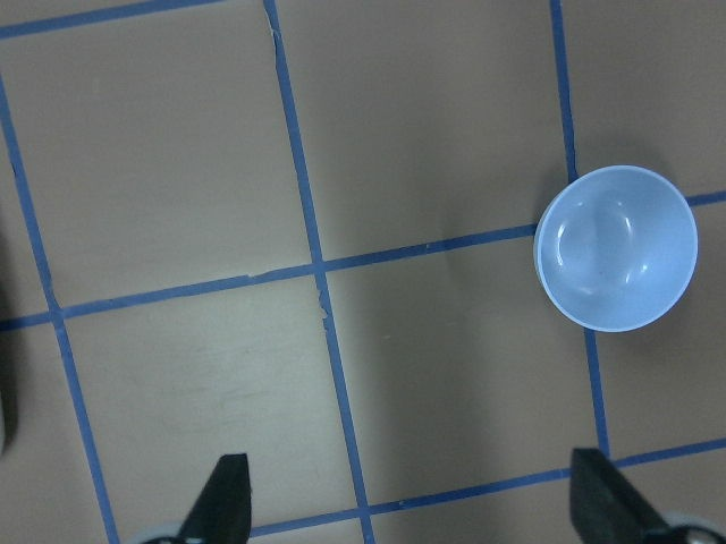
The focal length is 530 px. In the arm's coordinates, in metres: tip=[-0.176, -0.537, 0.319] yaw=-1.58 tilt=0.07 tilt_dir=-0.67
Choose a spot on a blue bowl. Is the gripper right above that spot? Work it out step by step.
Blue bowl: at (616, 238)
Going straight down, the gripper lands at: (368, 315)
Offset right in the image ≈ 0.226 m
Offset up in the image ≈ 0.066 m
Image right, in the arm's axes = (cos(yaw), sin(yaw)) = (cos(-1.58), sin(-1.58)) = (-0.009, -1.000)
Image up, in the arm's axes = (-sin(yaw), cos(yaw)) = (1.000, -0.009)
Move = offset right · image right + offset up · image up = 0.226 · (-0.009, -1.000) + 0.066 · (1.000, -0.009) = (0.064, -0.227) m
Goal = tip + move = (-0.176, -0.537) + (0.064, -0.227) = (-0.112, -0.764) m
Distance to move = √(0.064² + (-0.227)²) = 0.236 m
Lined up (within 0.02 m)? 0.236 ≥ 0.02, so no
